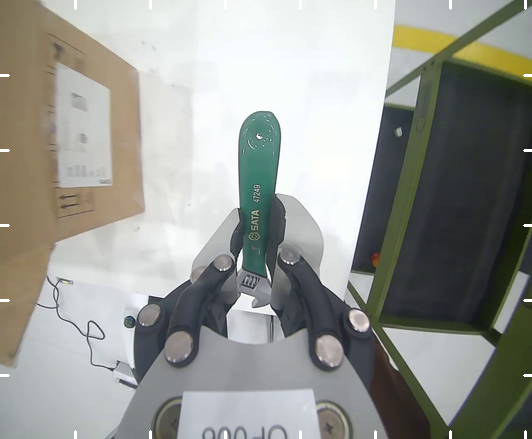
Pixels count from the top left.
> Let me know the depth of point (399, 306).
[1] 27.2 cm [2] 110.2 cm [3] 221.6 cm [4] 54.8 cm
4
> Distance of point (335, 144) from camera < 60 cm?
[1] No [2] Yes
2
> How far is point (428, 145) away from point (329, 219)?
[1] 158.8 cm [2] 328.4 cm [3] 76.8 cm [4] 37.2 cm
4
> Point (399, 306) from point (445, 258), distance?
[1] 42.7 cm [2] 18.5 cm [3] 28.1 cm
2
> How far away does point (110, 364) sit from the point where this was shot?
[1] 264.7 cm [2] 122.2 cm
2
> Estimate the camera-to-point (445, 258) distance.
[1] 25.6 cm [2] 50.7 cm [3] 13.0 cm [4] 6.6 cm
2
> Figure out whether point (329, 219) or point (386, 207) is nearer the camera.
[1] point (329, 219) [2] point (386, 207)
1
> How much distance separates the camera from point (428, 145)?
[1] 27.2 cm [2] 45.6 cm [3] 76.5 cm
2
